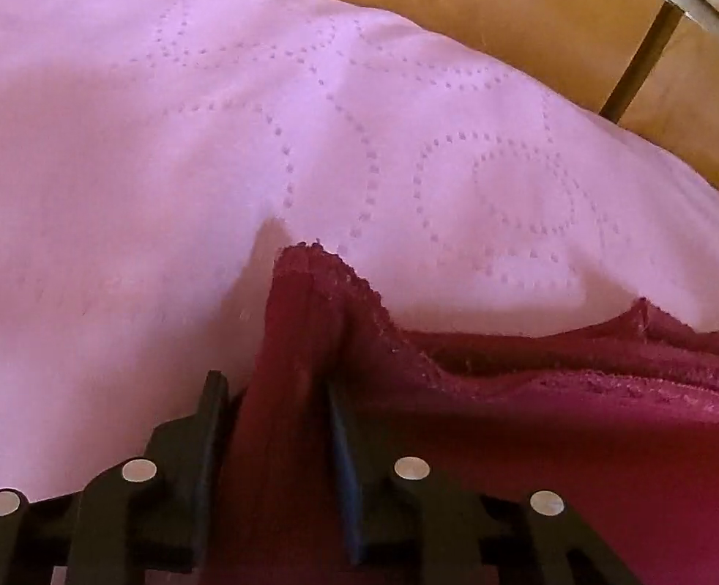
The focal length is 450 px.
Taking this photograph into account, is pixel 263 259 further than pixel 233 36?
No

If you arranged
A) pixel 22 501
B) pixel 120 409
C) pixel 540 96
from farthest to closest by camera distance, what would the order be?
pixel 540 96 > pixel 120 409 > pixel 22 501

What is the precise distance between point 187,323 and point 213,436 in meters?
0.048

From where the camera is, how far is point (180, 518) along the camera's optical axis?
2.56 inches

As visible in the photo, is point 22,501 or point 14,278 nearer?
point 22,501

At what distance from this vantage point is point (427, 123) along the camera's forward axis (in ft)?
0.667

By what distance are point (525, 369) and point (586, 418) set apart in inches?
1.11

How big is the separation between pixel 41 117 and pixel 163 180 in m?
0.076

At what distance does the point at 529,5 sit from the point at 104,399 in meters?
0.386

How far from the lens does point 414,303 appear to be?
0.486 feet

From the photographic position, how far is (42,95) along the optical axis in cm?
15.6

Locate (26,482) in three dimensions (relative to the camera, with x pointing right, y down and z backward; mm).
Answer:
(-85, 53, -87)

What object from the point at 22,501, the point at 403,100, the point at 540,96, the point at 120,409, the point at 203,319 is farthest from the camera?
the point at 540,96

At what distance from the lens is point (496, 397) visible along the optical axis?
0.411 feet

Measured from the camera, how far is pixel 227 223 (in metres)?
0.145

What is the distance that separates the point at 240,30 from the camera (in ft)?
0.696

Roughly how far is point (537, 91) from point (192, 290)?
24.7 centimetres

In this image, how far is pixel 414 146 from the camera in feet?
0.626

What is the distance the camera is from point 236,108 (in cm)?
17.6

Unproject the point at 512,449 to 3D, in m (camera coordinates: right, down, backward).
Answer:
(0.048, 0.047, -0.126)

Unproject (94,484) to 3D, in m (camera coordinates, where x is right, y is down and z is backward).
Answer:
(-0.045, 0.035, -0.064)

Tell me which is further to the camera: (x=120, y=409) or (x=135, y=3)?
(x=135, y=3)

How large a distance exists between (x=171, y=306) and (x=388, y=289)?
69 mm
